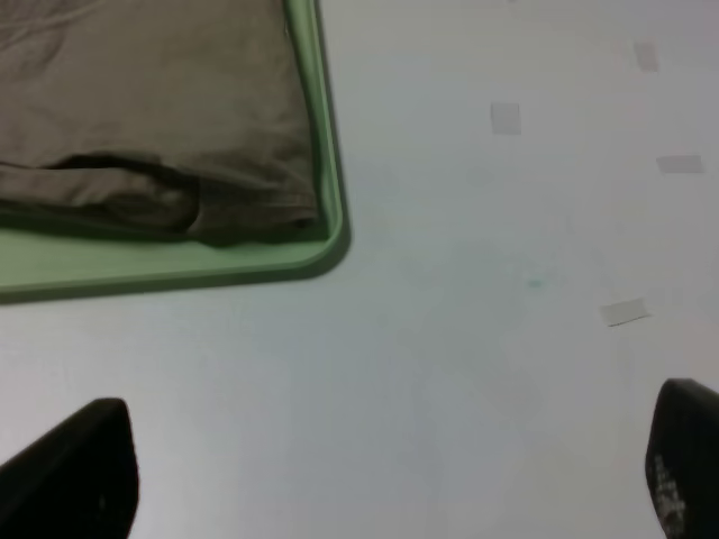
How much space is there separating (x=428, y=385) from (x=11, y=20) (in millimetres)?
354

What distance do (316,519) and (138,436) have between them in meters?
0.101

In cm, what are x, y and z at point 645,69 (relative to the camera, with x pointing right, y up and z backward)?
(21.7, 15.0, -52.2)

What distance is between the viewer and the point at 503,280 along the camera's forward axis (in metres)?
0.418

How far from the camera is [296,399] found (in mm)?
371

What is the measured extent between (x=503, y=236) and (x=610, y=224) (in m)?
0.072

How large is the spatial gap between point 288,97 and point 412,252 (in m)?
0.124

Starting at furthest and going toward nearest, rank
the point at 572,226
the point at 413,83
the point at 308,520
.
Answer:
1. the point at 413,83
2. the point at 572,226
3. the point at 308,520

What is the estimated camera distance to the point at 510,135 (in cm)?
48.1

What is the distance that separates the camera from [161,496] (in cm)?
34.1

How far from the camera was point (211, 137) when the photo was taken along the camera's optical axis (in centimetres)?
38.6

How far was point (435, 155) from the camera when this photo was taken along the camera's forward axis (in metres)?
0.468

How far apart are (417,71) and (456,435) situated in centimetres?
27.6

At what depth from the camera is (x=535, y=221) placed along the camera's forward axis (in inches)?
17.42

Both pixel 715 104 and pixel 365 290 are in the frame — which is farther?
pixel 715 104

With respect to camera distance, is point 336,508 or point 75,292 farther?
point 75,292

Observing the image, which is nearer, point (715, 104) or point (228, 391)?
point (228, 391)

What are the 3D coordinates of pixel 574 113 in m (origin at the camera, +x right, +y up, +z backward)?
(0.155, 0.110, -0.495)

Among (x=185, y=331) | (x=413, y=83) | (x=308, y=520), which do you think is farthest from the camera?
(x=413, y=83)

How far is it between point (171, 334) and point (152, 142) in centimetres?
10.8

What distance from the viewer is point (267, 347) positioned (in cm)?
38.6

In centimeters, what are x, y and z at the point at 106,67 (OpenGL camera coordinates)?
(-15.6, 12.2, -42.5)

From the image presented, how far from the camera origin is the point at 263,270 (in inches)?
15.90
